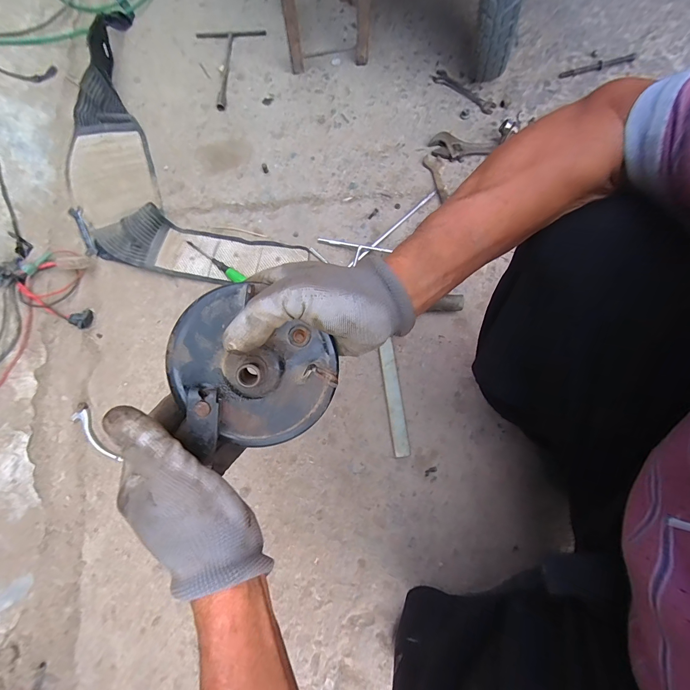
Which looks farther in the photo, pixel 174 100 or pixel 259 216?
pixel 174 100

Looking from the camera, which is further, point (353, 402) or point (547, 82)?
point (547, 82)

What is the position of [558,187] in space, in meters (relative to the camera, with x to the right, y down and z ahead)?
(0.157, -0.116, 0.250)

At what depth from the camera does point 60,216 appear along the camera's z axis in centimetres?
74.8

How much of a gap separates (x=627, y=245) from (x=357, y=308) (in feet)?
0.798

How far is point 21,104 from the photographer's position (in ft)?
2.664

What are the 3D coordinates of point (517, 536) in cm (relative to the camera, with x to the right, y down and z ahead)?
(28.6, 31.7, 56.1)

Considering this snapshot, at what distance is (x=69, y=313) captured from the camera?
68.2cm

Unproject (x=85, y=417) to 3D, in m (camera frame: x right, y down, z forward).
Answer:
(-0.466, 0.130, 0.610)

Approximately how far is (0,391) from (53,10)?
1.059m

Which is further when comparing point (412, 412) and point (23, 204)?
point (23, 204)

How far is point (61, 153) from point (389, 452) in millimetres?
1016

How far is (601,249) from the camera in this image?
0.961 feet

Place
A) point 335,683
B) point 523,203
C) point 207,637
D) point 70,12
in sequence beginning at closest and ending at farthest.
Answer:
point 207,637
point 523,203
point 335,683
point 70,12

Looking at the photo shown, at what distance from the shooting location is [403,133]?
822 millimetres

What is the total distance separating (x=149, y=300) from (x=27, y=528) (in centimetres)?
43.7

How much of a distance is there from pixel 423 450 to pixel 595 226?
430 millimetres

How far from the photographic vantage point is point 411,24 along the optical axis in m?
0.948

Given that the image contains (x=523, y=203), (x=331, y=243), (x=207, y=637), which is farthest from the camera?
(x=331, y=243)

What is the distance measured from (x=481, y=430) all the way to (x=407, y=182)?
55.9 centimetres

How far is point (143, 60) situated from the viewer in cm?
91.5

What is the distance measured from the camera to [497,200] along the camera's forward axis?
0.255 m

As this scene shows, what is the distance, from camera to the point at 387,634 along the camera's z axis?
0.519 meters
